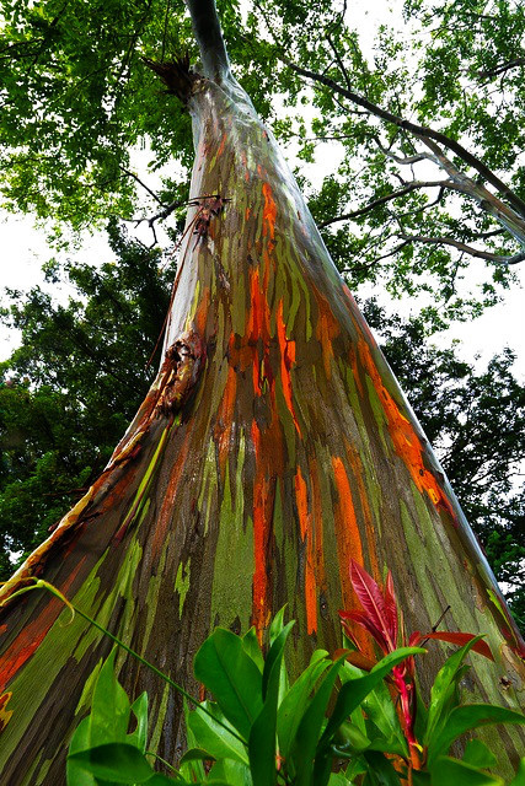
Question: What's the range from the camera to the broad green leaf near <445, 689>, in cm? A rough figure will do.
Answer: about 56 cm

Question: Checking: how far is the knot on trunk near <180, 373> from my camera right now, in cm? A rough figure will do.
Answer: about 141 cm

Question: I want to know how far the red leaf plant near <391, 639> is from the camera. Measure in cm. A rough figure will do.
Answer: about 67 cm

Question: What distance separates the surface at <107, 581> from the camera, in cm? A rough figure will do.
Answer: about 101 cm

